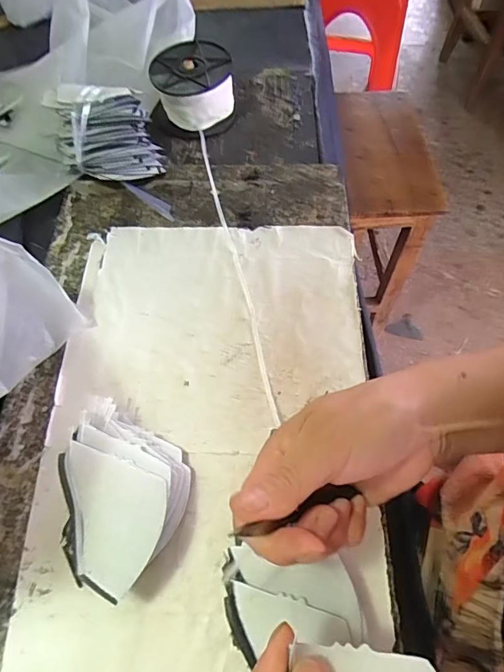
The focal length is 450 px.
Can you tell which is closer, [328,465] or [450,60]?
[328,465]

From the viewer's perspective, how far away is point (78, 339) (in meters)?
0.391

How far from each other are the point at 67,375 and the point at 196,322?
4.57 inches

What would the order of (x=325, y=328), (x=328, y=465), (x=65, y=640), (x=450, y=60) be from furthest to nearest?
(x=450, y=60), (x=325, y=328), (x=65, y=640), (x=328, y=465)

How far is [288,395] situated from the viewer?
36.8 centimetres

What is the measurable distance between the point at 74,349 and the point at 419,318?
1.089 metres

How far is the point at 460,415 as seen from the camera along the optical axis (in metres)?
0.258

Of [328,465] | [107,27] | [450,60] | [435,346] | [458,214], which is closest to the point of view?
[328,465]

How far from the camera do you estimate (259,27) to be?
671 mm

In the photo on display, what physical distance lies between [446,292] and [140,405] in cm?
118.7

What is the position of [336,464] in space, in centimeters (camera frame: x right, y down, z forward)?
(4.1, 6.2, 21.8)

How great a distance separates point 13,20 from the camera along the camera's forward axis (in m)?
0.669

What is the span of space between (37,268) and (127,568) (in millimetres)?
232

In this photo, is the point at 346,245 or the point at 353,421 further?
the point at 346,245

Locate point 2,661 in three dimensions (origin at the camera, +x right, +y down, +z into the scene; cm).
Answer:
(-15.7, 20.5, 28.3)

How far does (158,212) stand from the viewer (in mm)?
462

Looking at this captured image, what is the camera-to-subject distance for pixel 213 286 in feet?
1.374

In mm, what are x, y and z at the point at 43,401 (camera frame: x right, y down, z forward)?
(-170, 53, 366)

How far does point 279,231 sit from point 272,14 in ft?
1.501

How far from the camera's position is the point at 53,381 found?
37.5cm

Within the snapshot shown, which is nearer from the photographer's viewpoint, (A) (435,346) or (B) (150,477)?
(B) (150,477)

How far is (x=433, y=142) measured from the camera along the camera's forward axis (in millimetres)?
1659

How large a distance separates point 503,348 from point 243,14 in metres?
0.671
